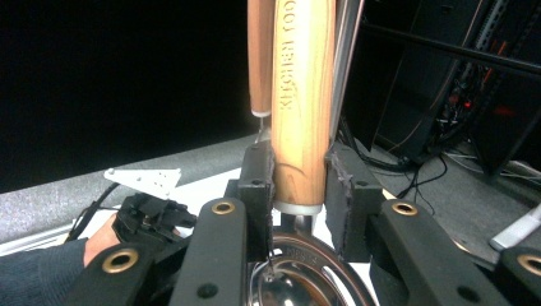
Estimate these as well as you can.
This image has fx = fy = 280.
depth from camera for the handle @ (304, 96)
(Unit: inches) 3.7
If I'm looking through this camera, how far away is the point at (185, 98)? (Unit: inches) 55.3
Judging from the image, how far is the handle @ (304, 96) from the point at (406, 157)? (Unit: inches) 71.0
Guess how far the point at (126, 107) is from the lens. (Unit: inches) 50.4
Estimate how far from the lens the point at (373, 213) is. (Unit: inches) 3.0
